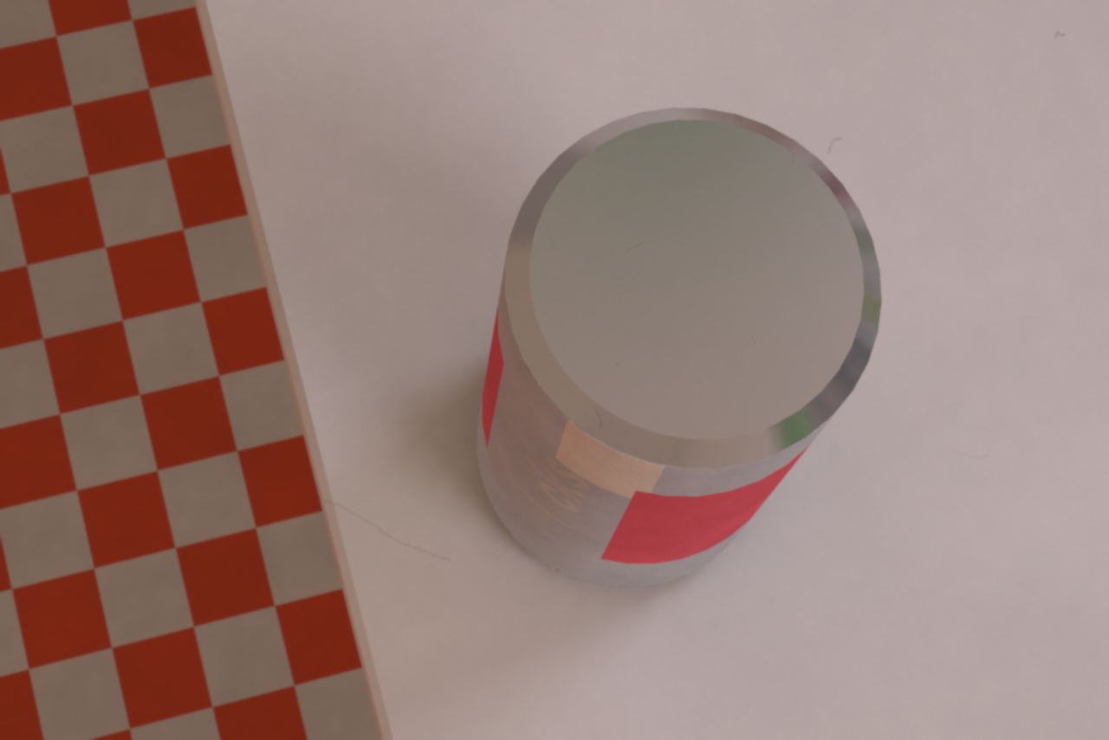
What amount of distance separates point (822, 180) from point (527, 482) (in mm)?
90

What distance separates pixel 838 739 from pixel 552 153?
150mm

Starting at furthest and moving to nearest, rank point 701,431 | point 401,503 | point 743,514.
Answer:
point 401,503
point 743,514
point 701,431

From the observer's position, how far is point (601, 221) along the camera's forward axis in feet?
1.19

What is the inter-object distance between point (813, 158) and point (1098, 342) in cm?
15.0

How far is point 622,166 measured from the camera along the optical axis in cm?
36.5

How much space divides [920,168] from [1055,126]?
0.04m

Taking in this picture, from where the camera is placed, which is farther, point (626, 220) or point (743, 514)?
point (743, 514)

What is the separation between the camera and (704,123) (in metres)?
0.37

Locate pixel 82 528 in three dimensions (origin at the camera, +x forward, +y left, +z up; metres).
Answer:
(1.319, 0.296, -0.099)

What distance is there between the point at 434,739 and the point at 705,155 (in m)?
0.16

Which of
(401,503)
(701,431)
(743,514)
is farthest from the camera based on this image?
(401,503)

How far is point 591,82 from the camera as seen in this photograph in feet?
1.65

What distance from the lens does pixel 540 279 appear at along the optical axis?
35.8 centimetres

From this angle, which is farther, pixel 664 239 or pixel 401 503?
pixel 401 503

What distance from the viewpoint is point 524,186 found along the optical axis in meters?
0.49

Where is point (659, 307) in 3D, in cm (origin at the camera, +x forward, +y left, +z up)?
(35.9, -1.8, 1.1)

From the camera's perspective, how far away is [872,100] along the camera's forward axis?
1.662 ft

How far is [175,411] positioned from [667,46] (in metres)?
0.89

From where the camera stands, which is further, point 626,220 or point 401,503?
point 401,503

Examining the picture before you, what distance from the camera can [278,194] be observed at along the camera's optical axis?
0.49 meters

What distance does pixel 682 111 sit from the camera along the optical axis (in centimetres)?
37.2

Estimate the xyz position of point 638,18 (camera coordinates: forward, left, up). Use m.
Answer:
(0.508, -0.020, 0.085)
